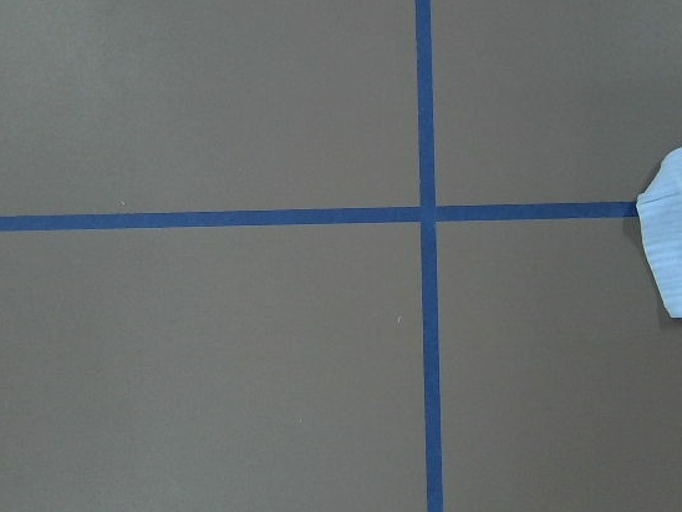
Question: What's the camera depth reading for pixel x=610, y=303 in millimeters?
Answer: 356 mm

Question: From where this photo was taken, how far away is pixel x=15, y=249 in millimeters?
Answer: 398 mm

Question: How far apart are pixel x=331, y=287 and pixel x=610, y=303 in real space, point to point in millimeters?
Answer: 176 mm

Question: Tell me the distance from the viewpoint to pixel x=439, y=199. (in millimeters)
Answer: 370 mm

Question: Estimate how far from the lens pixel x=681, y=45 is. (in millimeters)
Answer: 359 mm

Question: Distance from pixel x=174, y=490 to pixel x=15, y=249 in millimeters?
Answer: 192 mm

